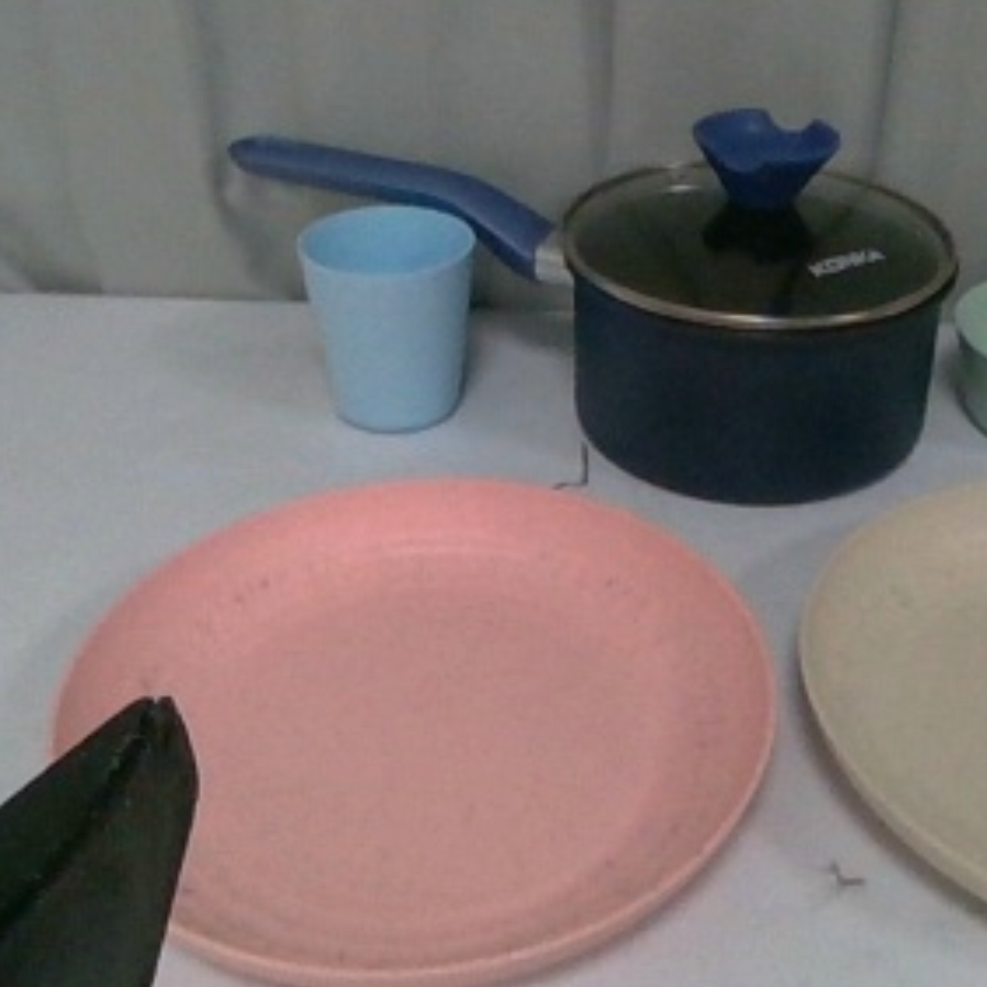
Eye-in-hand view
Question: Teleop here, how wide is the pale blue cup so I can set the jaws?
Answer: around 64 millimetres

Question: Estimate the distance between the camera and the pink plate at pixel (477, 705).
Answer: around 469 millimetres

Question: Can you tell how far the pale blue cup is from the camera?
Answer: around 635 millimetres

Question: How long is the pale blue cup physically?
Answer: around 100 millimetres

